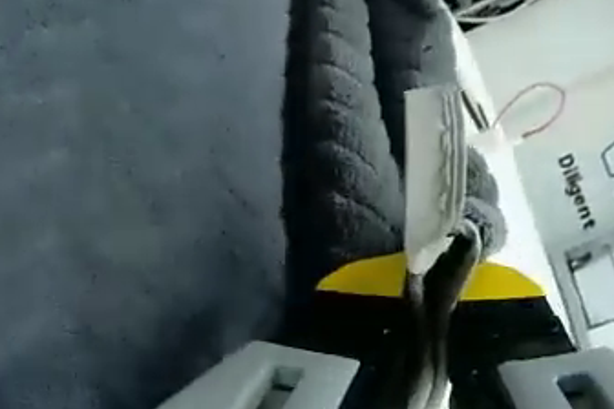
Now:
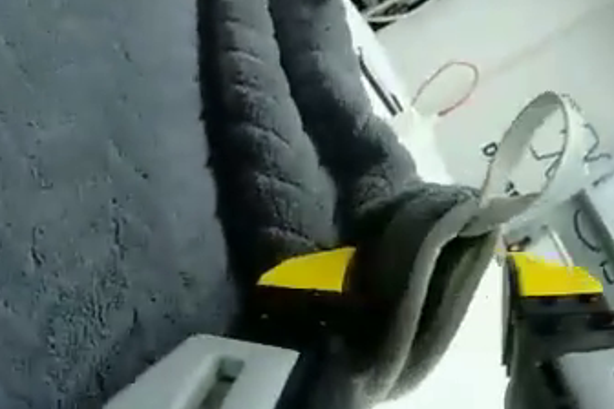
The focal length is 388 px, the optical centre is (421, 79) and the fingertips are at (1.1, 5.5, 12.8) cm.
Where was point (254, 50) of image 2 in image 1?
[349, 66]
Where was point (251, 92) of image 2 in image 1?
[341, 110]
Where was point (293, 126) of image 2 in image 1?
[379, 150]
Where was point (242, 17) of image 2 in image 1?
[340, 30]
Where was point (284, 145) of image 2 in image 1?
[367, 168]
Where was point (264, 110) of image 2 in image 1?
[351, 131]
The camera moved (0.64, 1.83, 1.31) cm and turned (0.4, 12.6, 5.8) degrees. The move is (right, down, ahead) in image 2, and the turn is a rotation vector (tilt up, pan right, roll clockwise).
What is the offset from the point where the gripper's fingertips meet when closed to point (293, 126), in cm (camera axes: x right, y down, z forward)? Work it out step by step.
Same point in image 1: (379, 150)
Lens distortion: small
Corrected for the turn = (379, 150) rotated by (-0.4, -12.6, -5.8) degrees = (297, 165)
Shift in y = 165 - 126 = 39 px
Pixels from centre = 165 - 79 = 86 px
Depth = (focal length × move down - pixels from centre × move ahead) / shift = (388 × 1.83 - 86 × 1.31) / 39 = (710.04 - 112.66) / 39 = 597.38 / 39 = 15.3 cm
Right of the camera ≈ -5.3 cm
Down from the camera ≈ 2.0 cm
From the fingertips = (right, down, depth) - fingertips = (-5.3, 2.0, 15.3) - (1.1, 5.5, 12.8) = (-6.4, -3.5, 2.5) cm
Is that point where the fingertips would close? no
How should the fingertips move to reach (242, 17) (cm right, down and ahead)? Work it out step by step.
Same point in image 1: (340, 30)
Lens distortion: too large to triangulate
Estimated depth ≈ 16.7 cm
Right of the camera ≈ -8.4 cm
Down from the camera ≈ -2.9 cm
From the fingertips = (right, down, depth) - fingertips = (-8.4, -2.9, 16.7) - (1.1, 5.5, 12.8) = (-9.5, -8.4, 3.9) cm
Is that point where the fingertips would close? no
